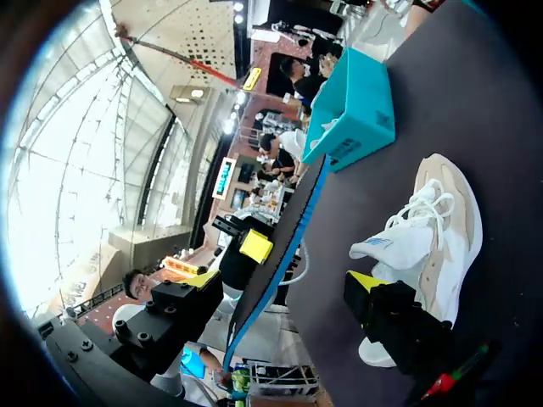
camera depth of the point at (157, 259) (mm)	5050
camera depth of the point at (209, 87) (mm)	4953
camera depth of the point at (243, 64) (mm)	4662
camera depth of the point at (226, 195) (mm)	6889
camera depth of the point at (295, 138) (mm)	2181
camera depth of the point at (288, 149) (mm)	2276
